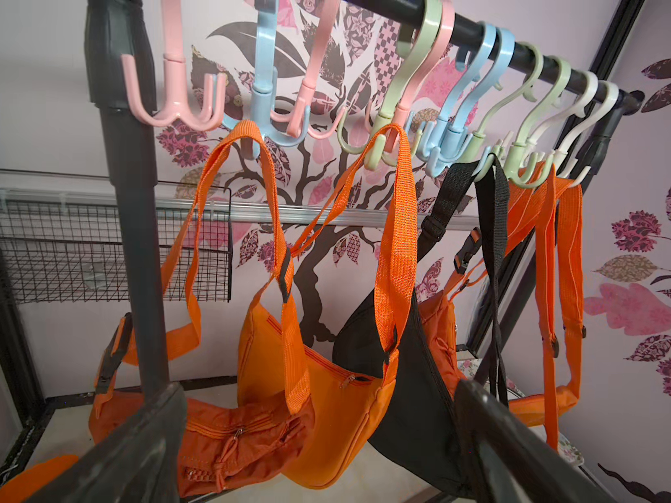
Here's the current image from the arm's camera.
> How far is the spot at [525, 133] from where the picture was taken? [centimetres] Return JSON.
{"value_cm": 33.6}
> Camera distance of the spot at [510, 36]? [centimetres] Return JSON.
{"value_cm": 24.1}
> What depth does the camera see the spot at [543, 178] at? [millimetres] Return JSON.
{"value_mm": 368}
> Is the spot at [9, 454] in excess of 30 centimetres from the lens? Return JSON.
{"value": true}
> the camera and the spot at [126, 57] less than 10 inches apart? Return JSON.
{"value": true}
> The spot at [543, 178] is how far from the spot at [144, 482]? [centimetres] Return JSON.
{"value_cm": 45.1}
